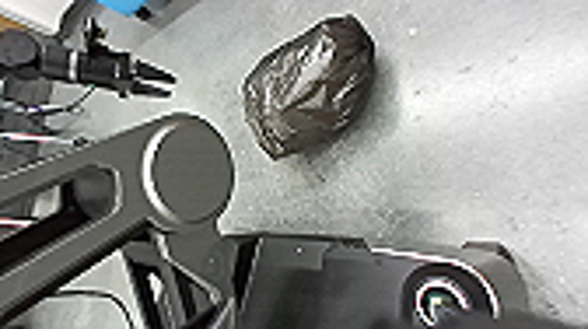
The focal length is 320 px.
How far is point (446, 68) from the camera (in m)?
0.714
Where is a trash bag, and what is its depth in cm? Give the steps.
Position in the image: (306, 85)
Edges: (252, 124), (372, 52)
Size in pixels = sqrt((372 - 252)^2 + (124 - 52)^2) = 140 px
Actual size ≈ 32.1 cm
Distance = focal length * actual size / size in pixels = 320 * 32.1 / 140 = 73.4 cm
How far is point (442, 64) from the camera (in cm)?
72.0
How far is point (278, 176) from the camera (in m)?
0.947
